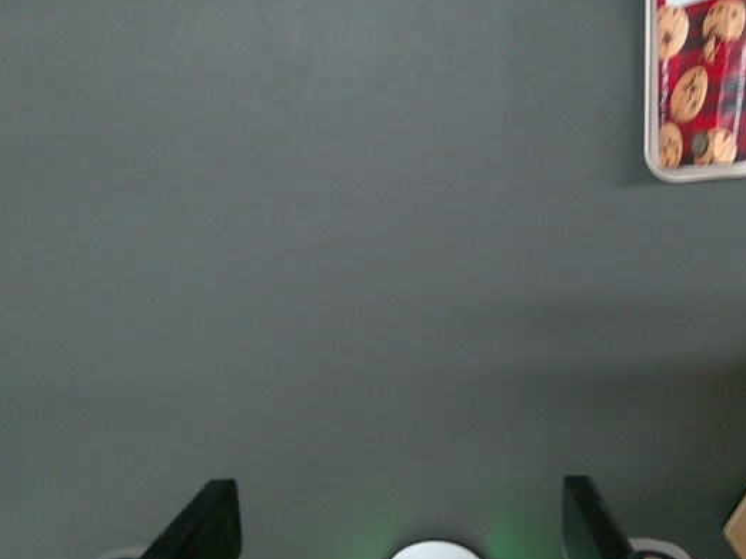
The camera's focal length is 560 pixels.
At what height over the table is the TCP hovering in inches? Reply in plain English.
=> I'd estimate 18.3 inches.
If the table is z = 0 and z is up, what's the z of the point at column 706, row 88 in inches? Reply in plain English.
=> It's 2.2 inches up.
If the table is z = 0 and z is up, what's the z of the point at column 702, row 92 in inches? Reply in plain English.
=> It's 2.1 inches up.
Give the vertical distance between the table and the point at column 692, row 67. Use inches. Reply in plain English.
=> Its height is 1.7 inches.
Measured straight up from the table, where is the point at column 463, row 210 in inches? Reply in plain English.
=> It's 0.0 inches up.
